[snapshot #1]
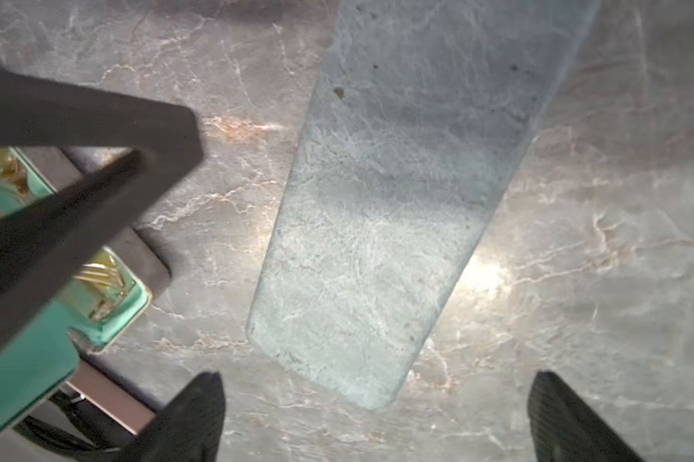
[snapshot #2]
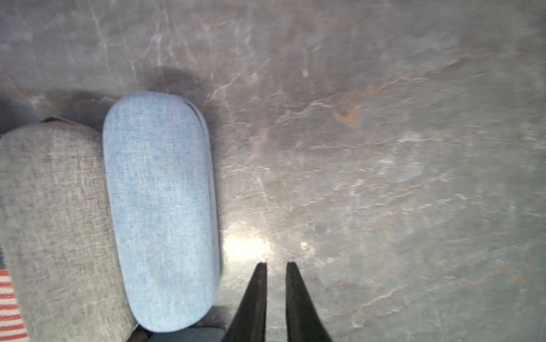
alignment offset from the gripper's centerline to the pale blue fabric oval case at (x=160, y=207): left 0.073m, up 0.012m
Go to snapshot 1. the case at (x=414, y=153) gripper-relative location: right 0.016m, up 0.028m, forward 0.077m
